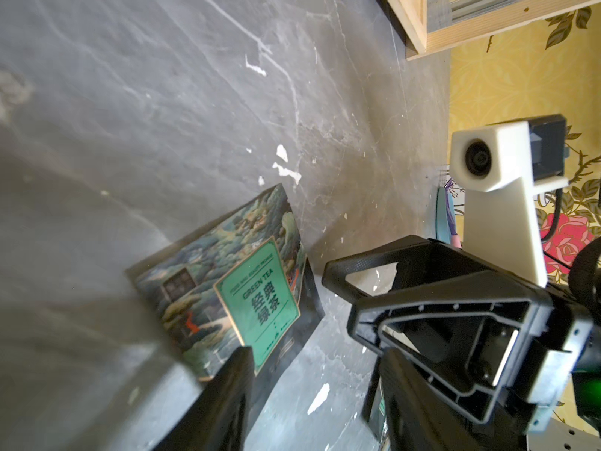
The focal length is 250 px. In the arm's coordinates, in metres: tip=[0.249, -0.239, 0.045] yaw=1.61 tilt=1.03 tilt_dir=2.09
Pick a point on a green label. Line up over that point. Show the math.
Green label: at (255, 293)
Spot straight below the gripper: (243, 331)
Offset right in the image ≈ 0.008 m
Offset up in the image ≈ 0.015 m
Image right, in the arm's axes = (cos(yaw), sin(yaw)) = (cos(1.61), sin(1.61)) = (-0.039, 0.999)
Image up, in the arm's axes = (-sin(yaw), cos(yaw)) = (-0.999, -0.039)
Move = offset right × image right + offset up × image up = 0.008 × (-0.039, 0.999) + 0.015 × (-0.999, -0.039) = (-0.015, 0.007) m
Target = tip + move = (0.249, -0.239) + (-0.015, 0.007) = (0.234, -0.232) m
Distance to move = √((-0.015)² + 0.007²) = 0.017 m
Lined up before moving (within 0.02 m)? 0.017 < 0.02, so yes
